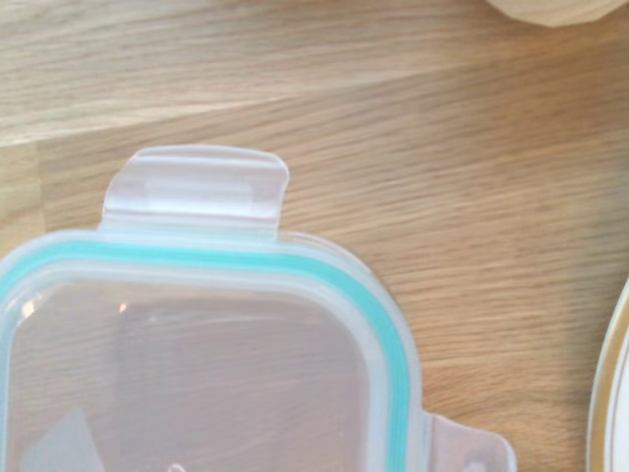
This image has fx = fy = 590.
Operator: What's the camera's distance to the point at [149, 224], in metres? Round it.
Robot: 0.22 m
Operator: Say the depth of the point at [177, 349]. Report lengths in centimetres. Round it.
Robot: 22 cm
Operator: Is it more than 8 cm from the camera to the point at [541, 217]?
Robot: Yes
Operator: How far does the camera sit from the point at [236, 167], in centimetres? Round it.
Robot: 22 cm
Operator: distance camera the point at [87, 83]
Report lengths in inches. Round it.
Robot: 9 in
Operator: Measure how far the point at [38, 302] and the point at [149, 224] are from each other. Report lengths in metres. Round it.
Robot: 0.05 m
